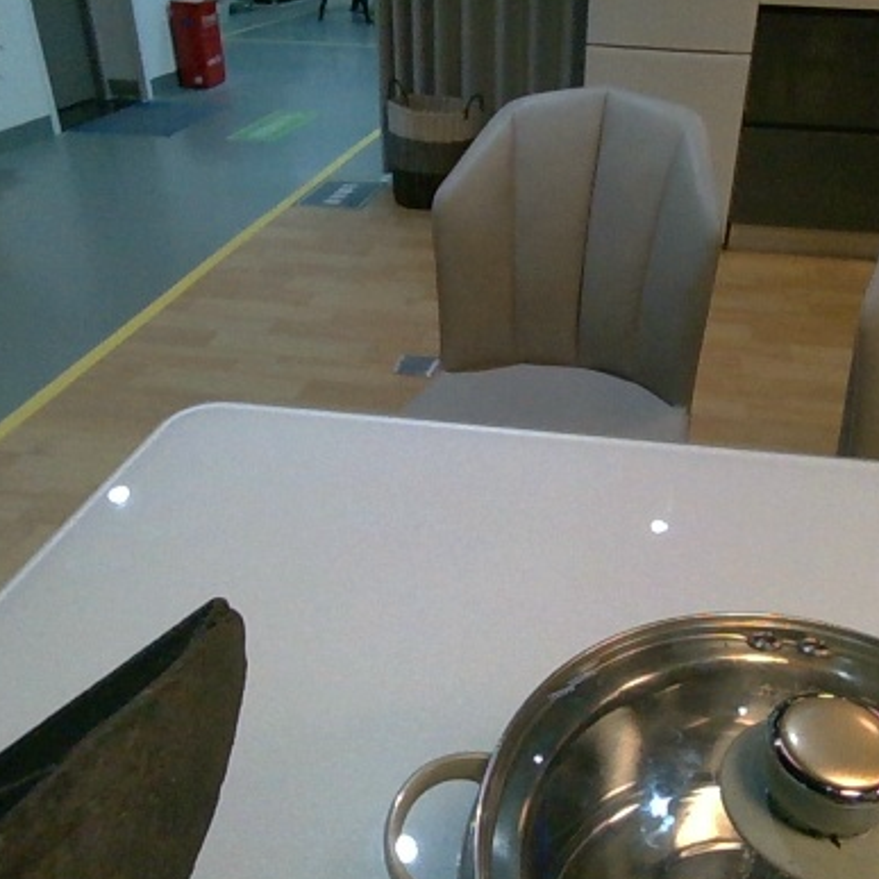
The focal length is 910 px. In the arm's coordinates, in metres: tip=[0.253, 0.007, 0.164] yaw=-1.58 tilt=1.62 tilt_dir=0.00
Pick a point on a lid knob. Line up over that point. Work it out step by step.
Lid knob: pixel (841, 759)
Going straight down, the gripper lands: below the image
Offset right in the image ≈ 0.092 m
Offset up in the image ≈ 0.128 m
Image right, in the arm's axes = (cos(yaw), sin(yaw)) = (cos(-1.58), sin(-1.58)) = (-0.009, -1.000)
Image up, in the arm's axes = (-sin(yaw), cos(yaw)) = (1.000, -0.009)
Move = offset right × image right + offset up × image up = 0.092 × (-0.009, -1.000) + 0.128 × (1.000, -0.009) = (0.127, -0.093) m
Goal = tip + move = (0.253, 0.007) + (0.127, -0.093) = (0.380, -0.086) m
Length of the move = √(0.127² + (-0.093)²) = 0.157 m
Lined up to begin with (within 0.02 m)? 0.157 ≥ 0.02, so no
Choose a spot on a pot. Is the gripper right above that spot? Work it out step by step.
Pot: pixel (557, 802)
Going straight down, the gripper lands: below the image
Offset right in the image ≈ 0.007 m
Offset up in the image ≈ 0.178 m
Image right, in the arm's axes = (cos(yaw), sin(yaw)) = (cos(-1.58), sin(-1.58)) = (-0.009, -1.000)
Image up, in the arm's axes = (-sin(yaw), cos(yaw)) = (1.000, -0.009)
Move = offset right × image right + offset up × image up = 0.007 × (-0.009, -1.000) + 0.178 × (1.000, -0.009) = (0.178, -0.009) m
Goal = tip + move = (0.253, 0.007) + (0.178, -0.009) = (0.431, -0.002) m
Length of the move = √(0.178² + (-0.009)²) = 0.178 m
Lined up (within 0.02 m)? 0.178 ≥ 0.02, so no
